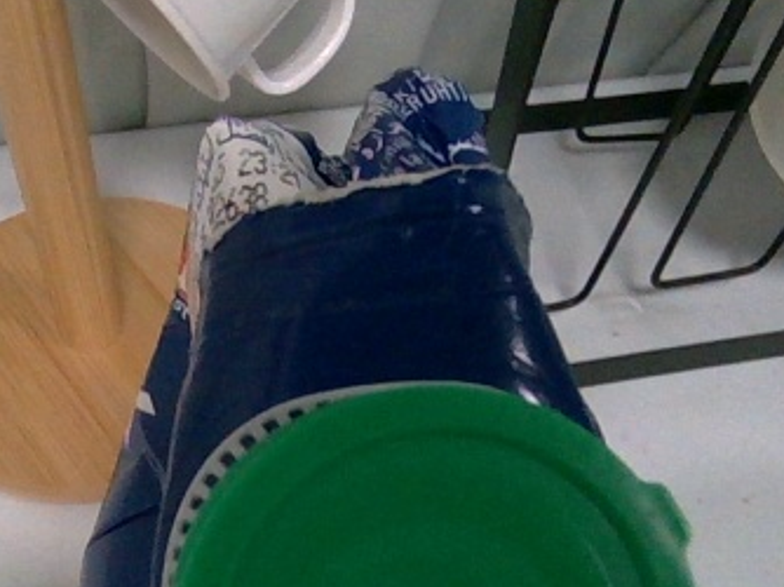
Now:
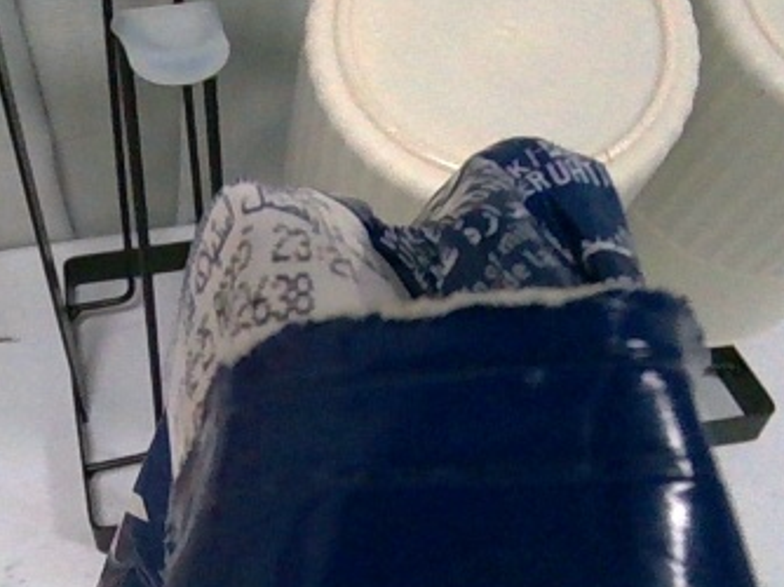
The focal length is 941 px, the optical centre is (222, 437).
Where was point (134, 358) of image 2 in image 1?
hidden
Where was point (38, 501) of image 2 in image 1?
hidden
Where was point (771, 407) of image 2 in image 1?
out of view
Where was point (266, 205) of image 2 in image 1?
moved
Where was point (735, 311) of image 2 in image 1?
out of view
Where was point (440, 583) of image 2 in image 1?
on the gripper
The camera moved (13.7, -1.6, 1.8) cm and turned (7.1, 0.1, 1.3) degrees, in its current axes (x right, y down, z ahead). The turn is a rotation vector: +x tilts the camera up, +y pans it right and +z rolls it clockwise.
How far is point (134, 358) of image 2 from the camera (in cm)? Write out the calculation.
Match in image 1: hidden, so can't triangulate
Estimated depth ≈ 33.9 cm
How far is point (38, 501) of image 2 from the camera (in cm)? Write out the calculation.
Match in image 1: hidden, so can't triangulate
Estimated depth ≈ 30.6 cm
